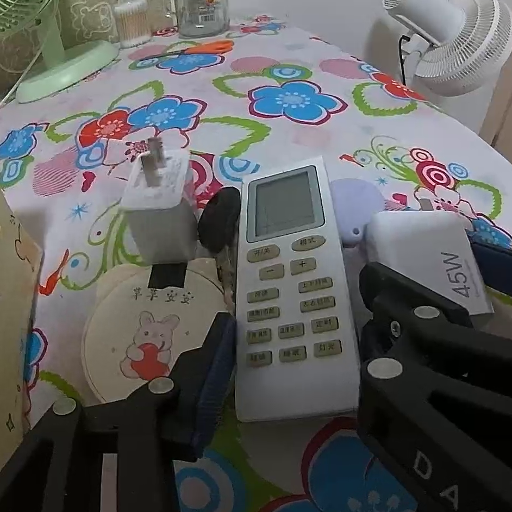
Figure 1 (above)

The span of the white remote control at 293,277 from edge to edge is 4.0 cm.
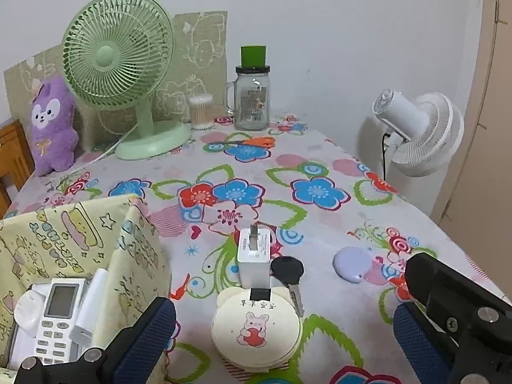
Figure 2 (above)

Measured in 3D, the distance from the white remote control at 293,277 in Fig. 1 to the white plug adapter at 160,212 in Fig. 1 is 5.9 cm.
